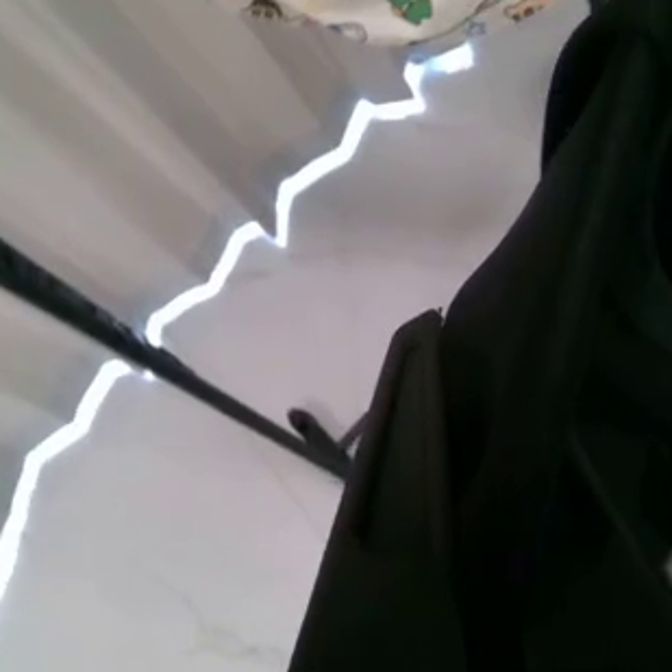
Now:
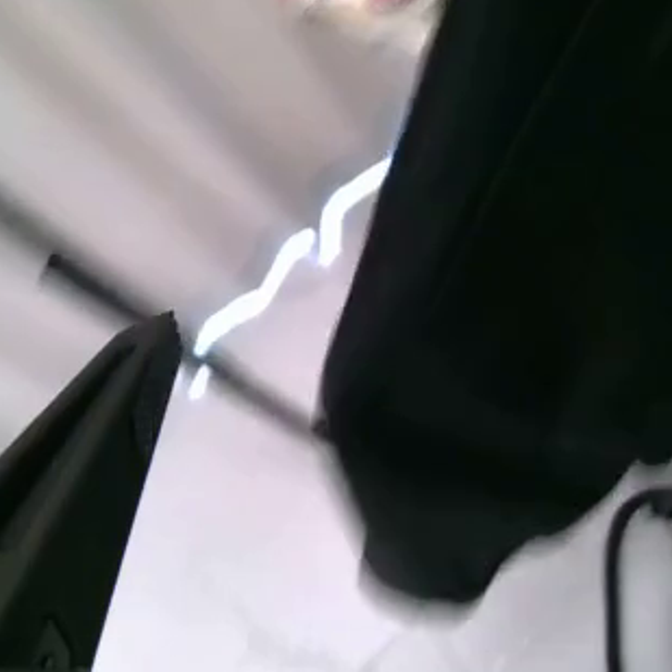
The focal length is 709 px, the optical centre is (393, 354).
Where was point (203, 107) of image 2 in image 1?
[150, 90]
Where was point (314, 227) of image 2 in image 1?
[267, 211]
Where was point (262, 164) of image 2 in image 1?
[211, 149]
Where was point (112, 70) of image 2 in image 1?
[52, 49]
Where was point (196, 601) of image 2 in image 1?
[143, 596]
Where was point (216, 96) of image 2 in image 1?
[163, 79]
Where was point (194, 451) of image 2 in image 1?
[141, 443]
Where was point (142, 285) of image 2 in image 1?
[86, 273]
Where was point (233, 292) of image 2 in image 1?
[184, 282]
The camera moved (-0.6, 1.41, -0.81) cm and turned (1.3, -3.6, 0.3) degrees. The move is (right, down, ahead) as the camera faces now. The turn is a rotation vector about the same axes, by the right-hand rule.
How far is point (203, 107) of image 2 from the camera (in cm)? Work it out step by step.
Same point in image 1: (150, 90)
Lens distortion: small
Corrected for the turn = (150, 90) rotated by (-1.3, 3.6, -0.3) degrees = (199, 114)
Shift in y = 114 - 107 = 7 px, too small to triangulate
Estimated depth ≈ 124.0 cm
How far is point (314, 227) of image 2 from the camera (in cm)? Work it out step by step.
Same point in image 1: (267, 211)
Lens distortion: small
Corrected for the turn = (267, 211) rotated by (-1.3, 3.6, -0.3) degrees = (312, 229)
Shift in x = 312 - 314 = -2 px, too small to triangulate
Estimated depth ≈ 153.3 cm
